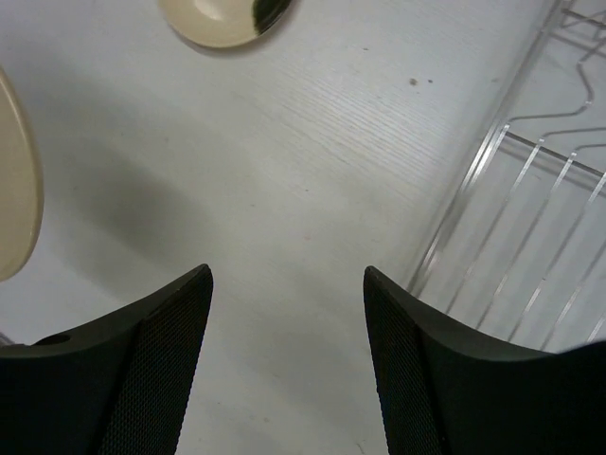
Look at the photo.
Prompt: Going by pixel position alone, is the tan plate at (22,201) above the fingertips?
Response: yes

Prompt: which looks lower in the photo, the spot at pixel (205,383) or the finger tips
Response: the spot at pixel (205,383)

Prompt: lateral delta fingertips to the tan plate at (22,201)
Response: left 15.6 centimeters

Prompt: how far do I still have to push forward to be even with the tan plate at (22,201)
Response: roughly 6.4 centimeters

